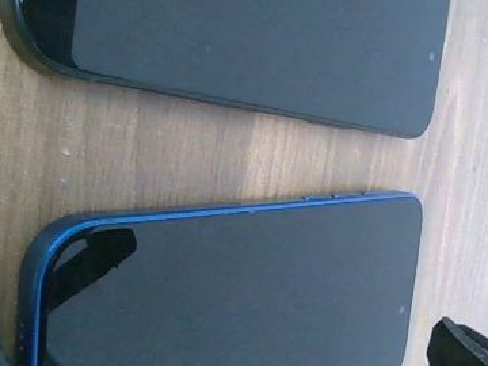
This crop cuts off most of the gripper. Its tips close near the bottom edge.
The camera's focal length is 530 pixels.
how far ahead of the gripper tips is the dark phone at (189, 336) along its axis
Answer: 20 millimetres.
